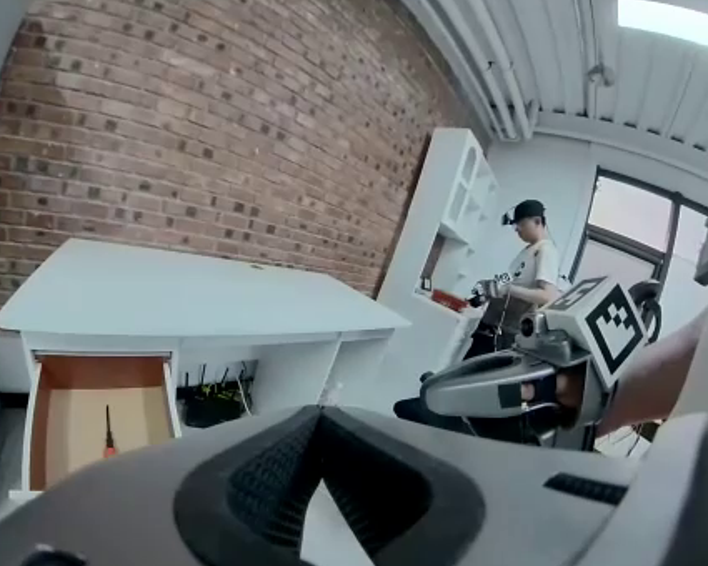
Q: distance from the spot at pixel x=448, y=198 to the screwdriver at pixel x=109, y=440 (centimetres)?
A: roughly 187 cm
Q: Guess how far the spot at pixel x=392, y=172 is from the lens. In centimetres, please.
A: roughly 157 cm
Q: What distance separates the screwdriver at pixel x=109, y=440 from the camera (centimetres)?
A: roughly 32 cm
